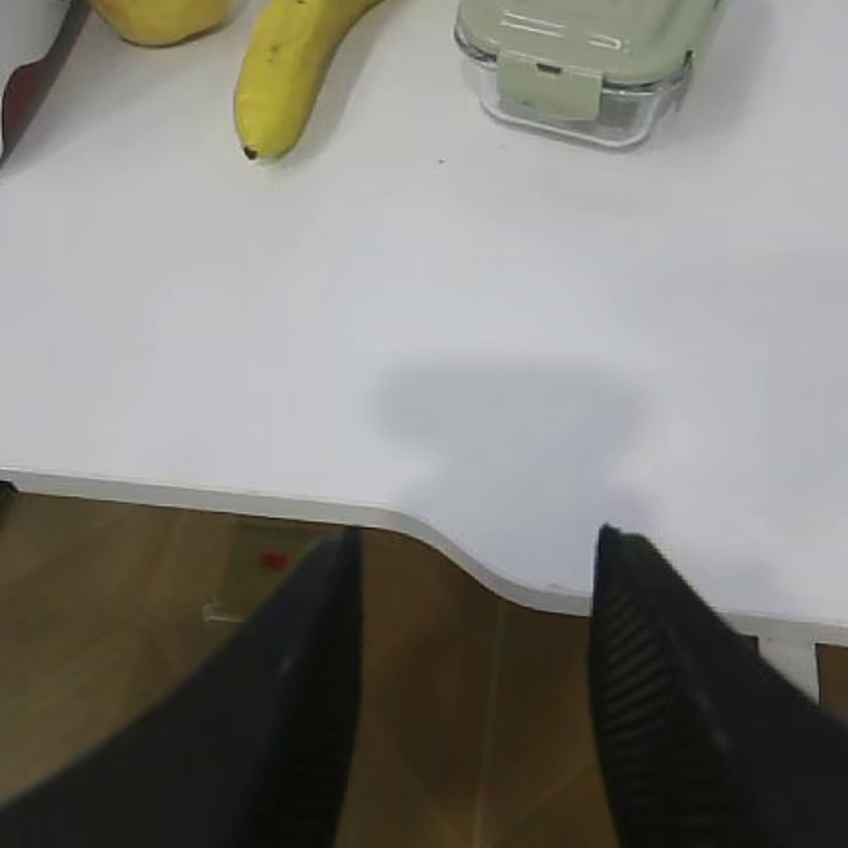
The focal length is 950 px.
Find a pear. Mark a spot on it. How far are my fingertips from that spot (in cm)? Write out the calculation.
Where the fingertips would meet: pixel (474, 601), depth ≈ 12.1 cm
Pear: pixel (155, 10), depth ≈ 45.7 cm
Forward = object depth − fingertip depth = 45.7 − 12.1 = 33.6 cm
Right of the fingertips ≈ -15.6 cm
Down from the fingertips ≈ -21.3 cm
Distance = √(forward² + right² + down²) = √(33.6² + (-15.6)² + (-21.3)²) = 42.7 cm
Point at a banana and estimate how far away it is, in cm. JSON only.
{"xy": [313, 10], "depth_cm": 44.0}
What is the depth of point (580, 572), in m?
0.325
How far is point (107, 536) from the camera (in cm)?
119.2
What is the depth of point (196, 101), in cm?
46.0
